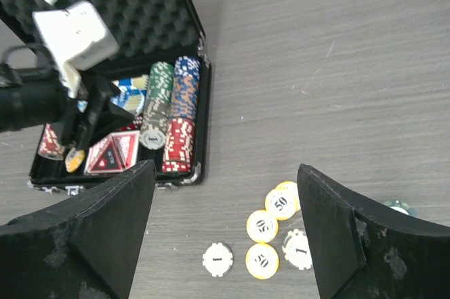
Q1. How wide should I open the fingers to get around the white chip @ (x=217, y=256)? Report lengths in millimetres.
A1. About 37 millimetres.

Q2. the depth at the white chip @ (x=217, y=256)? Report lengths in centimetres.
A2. The white chip @ (x=217, y=256) sits about 36.5 centimetres away.

